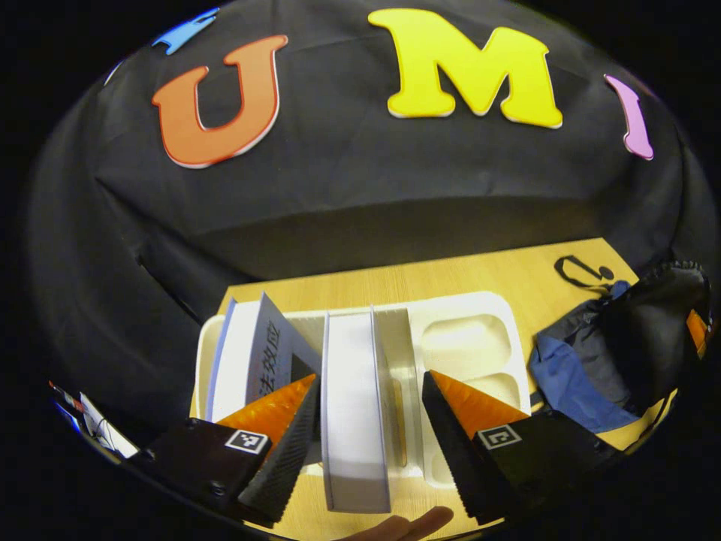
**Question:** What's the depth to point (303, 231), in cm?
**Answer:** Point (303, 231) appears at a camera distance of 45.3 centimeters.

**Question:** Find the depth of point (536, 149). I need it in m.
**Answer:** In this image, the depth of point (536, 149) is roughly 0.305 meters.

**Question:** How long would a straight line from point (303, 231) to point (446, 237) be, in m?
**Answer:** The real-world distance between point (303, 231) and point (446, 237) is approximately 0.290 meters.

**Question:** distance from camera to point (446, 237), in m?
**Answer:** The estimated depth of point (446, 237) from the camera is 0.474 meters.

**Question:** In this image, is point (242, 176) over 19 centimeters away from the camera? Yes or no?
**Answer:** yes

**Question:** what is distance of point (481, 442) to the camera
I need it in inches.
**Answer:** Relative to the camera, point (481, 442) sits at a depth of 2.2 inches.

